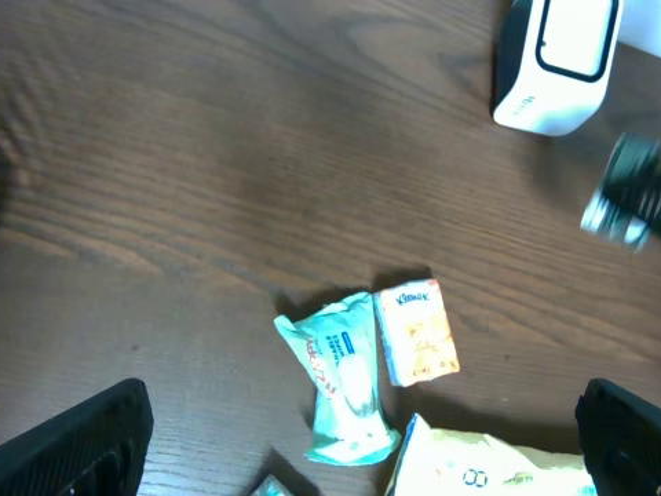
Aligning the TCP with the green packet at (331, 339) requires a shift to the left.
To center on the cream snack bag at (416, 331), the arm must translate right.
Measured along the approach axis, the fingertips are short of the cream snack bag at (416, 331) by 0.204 meters.
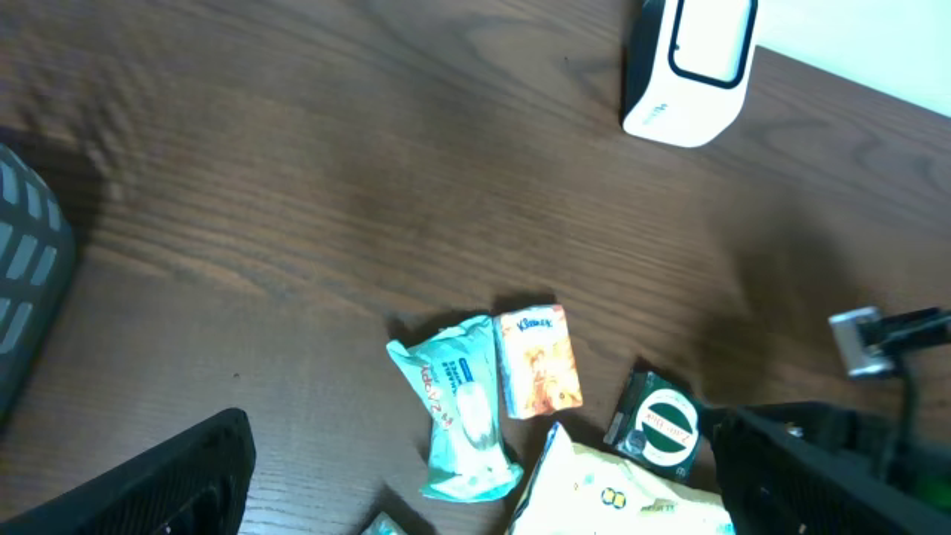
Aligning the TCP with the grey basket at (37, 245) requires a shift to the left.
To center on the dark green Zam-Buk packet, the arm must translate right.
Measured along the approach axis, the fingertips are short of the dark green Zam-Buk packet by 0.196 meters.
